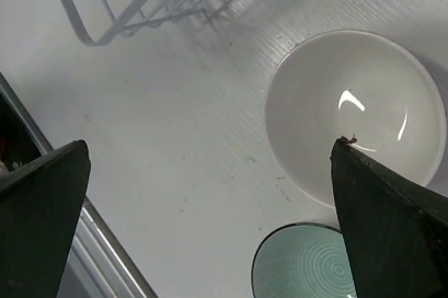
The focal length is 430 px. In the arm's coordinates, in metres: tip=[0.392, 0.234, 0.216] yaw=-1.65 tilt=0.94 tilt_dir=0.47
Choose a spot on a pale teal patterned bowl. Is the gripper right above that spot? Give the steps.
Pale teal patterned bowl: pixel (300, 273)
Going straight down, the gripper lands at: (380, 97)
Error right in the image ≈ -0.050 m
Error up in the image ≈ -0.141 m
Image right, in the arm's axes = (cos(yaw), sin(yaw)) = (cos(-1.65), sin(-1.65)) = (-0.079, -0.997)
Image up, in the arm's axes = (-sin(yaw), cos(yaw)) = (0.997, -0.079)
Move = error right × image right + error up × image up = -0.050 × (-0.079, -0.997) + (-0.141) × (0.997, -0.079) = (-0.137, 0.061) m
Target = tip + move = (0.392, 0.234) + (-0.137, 0.061) = (0.255, 0.295) m
Length of the move = √((-0.137)² + 0.061²) = 0.150 m
Lined up (within 0.02 m)? 0.150 ≥ 0.02, so no
